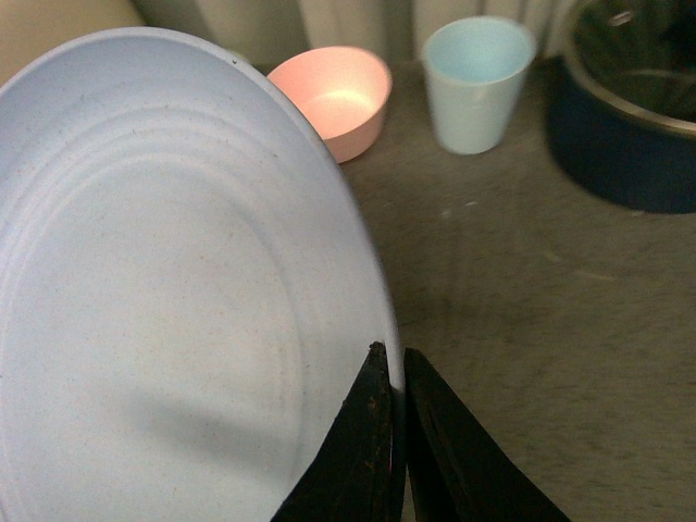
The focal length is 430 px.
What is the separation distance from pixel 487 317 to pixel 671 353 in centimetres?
10.9

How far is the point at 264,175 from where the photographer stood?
126 millimetres

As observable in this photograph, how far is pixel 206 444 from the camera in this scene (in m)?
0.130

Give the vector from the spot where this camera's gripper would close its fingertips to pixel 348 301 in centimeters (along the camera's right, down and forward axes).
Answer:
(-0.8, -1.3, 1.1)

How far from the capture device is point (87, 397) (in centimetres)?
15.1

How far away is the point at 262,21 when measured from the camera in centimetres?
44.2

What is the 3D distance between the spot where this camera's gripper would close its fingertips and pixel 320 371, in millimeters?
23

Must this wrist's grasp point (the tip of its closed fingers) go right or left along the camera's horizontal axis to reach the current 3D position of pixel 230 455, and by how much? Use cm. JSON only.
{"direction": "left", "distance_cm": 4.3}

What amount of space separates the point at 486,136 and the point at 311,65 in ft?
0.573

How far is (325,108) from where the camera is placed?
1.350 ft

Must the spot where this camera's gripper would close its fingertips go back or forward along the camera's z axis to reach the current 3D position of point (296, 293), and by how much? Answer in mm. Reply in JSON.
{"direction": "forward", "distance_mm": 22}

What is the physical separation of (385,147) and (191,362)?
298 millimetres

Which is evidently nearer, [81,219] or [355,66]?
[81,219]

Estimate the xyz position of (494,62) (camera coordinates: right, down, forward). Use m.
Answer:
(0.117, -0.163, 0.345)

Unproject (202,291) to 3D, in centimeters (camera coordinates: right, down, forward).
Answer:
(-4.5, 0.8, 13.5)

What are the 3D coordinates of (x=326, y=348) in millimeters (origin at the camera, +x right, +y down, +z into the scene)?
(-6, 22, 116)

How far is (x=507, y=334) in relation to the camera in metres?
0.285

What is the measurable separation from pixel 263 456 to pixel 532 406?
19.5 centimetres

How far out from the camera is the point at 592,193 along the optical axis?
327 mm

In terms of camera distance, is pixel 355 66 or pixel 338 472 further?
pixel 355 66

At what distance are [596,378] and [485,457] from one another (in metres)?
0.237

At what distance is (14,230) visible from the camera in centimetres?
17.0

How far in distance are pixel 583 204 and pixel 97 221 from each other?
318 millimetres

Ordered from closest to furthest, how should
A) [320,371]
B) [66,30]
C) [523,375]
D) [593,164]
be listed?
[320,371] → [523,375] → [593,164] → [66,30]

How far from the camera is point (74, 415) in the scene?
0.154 metres

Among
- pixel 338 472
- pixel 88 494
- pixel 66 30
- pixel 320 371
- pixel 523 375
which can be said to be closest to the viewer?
pixel 338 472

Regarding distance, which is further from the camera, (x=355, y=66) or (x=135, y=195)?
(x=355, y=66)
